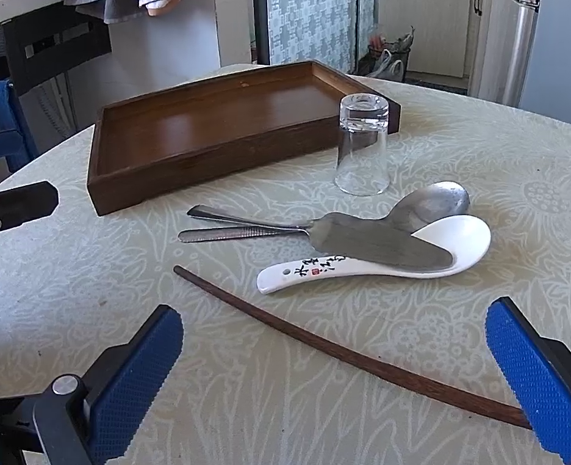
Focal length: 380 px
In this photo, of the spot at [373, 421] and the spot at [157, 368], the more distant one is the spot at [373, 421].
From where the picture was taken, the spot at [49, 90] is about 95.6 centimeters away.
The range from the camera to the spot at [387, 312] is 18.4 centimeters.
The depth at the spot at [112, 9] is 63.6 centimeters.
